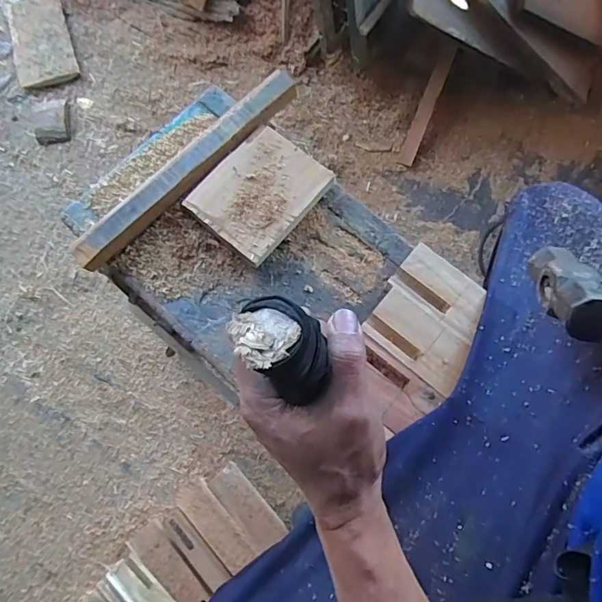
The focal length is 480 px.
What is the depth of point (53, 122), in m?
1.072
